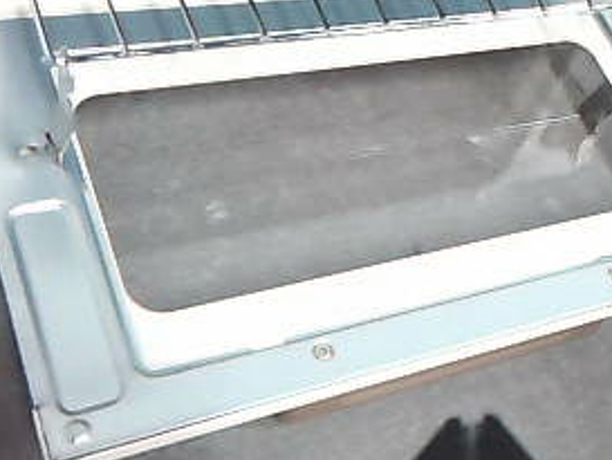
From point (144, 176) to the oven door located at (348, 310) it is 10.8cm.
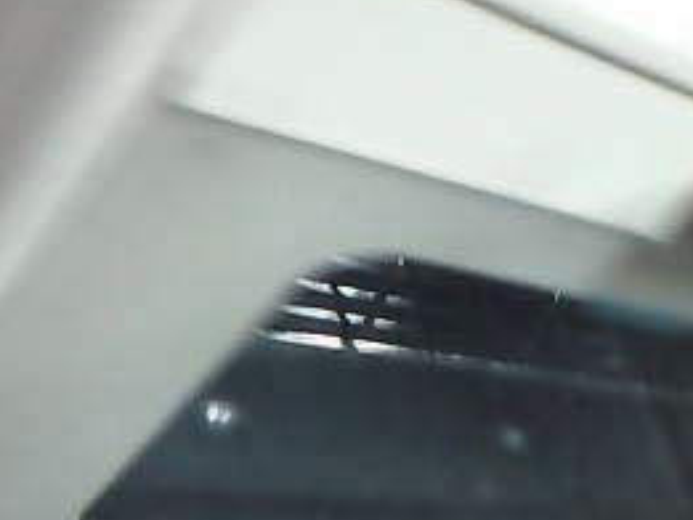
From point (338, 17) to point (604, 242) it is 6.2cm.
